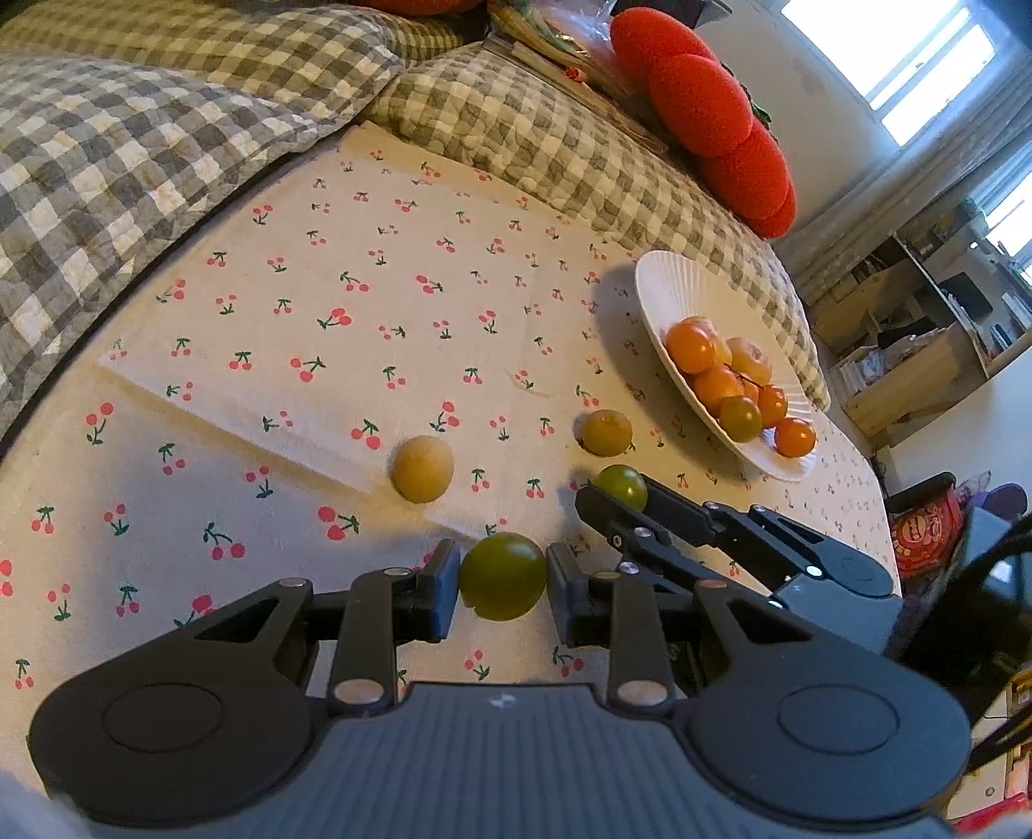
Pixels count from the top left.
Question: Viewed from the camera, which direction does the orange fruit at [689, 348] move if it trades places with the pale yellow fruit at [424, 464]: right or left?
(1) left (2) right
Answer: 1

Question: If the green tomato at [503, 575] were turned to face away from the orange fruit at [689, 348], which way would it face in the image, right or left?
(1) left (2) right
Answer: 1

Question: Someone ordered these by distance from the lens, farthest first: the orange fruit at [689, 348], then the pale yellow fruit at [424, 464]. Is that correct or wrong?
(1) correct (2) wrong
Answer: 1

